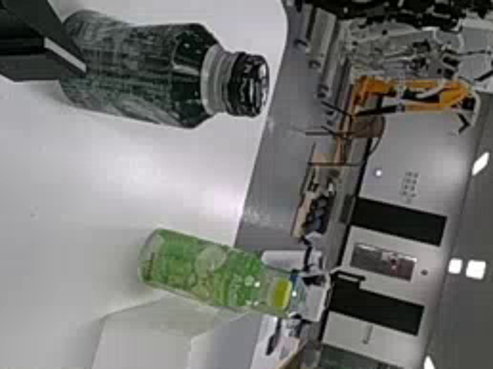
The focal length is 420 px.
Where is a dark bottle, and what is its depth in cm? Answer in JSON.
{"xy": [163, 79], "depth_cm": 23.8}
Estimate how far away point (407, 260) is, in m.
8.824
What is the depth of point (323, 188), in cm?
557.0
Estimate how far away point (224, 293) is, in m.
0.398
